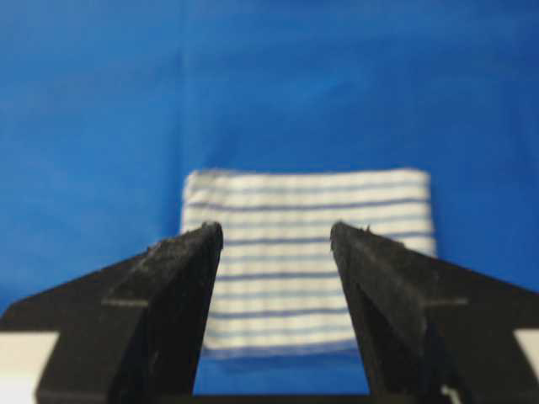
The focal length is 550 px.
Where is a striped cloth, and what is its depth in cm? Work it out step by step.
Position in the image: (295, 252)
Opposite edges: (305, 173), (314, 354)
Span in pixels = √((314 - 305)² + (354 - 173)²) = 181 px
Actual span ≈ 13.4 cm
Distance from the camera = focal length × actual span / span in pixels = 550 × 13.4 / 181 = 40.7 cm
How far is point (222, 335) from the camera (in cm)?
35.7
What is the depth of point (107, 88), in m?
0.476
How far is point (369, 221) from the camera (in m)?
0.395
